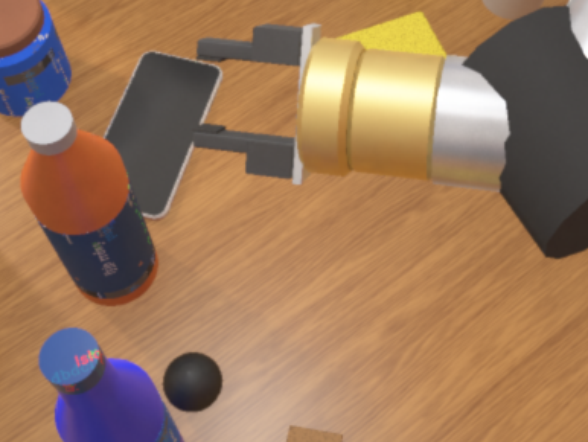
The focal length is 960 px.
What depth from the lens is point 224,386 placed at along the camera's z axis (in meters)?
0.726

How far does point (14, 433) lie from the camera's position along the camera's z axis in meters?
0.717

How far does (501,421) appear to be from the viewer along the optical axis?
0.706 m

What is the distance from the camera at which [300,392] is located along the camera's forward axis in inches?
28.41

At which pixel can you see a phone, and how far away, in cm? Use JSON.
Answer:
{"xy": [162, 125], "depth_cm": 82.2}

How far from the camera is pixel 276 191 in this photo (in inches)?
31.45

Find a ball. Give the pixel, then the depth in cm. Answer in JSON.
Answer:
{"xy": [192, 381], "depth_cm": 68.5}

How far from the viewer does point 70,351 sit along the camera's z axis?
49.9cm

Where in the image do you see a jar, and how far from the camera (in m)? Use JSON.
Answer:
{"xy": [8, 46], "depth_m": 0.757}
